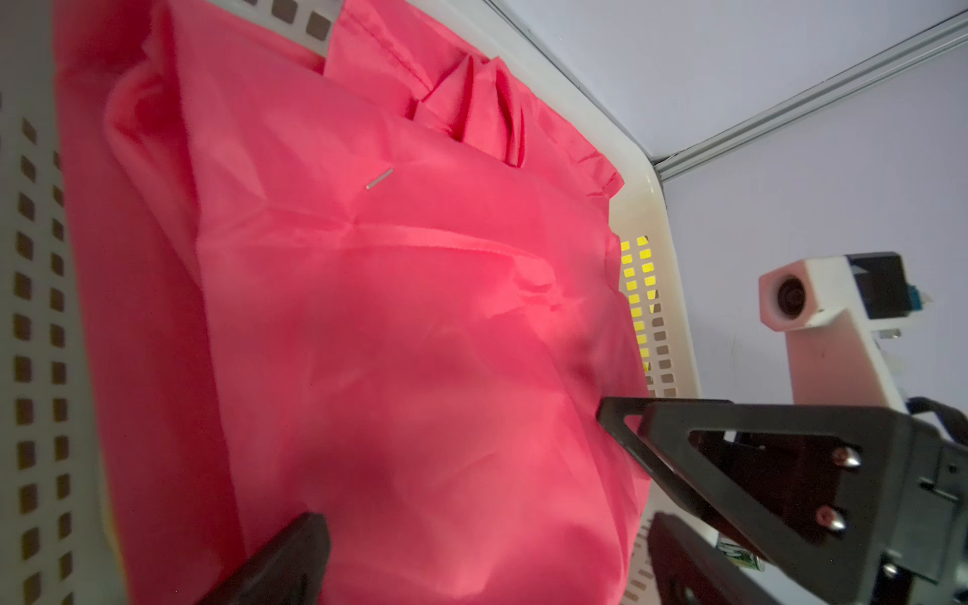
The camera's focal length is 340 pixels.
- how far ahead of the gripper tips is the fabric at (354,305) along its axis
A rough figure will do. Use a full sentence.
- Depth-wise, along the approach, the fabric at (354,305) lies in front of the fingers by 3 cm.
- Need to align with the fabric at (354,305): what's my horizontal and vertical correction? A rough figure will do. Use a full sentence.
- To face the fabric at (354,305) head-on, the hand should translate 4 cm to the left and 5 cm up.
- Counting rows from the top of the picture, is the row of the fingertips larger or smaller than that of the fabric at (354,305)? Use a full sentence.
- The row number is larger for the fingertips.
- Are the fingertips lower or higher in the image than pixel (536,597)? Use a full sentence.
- The fingertips are higher in the image.
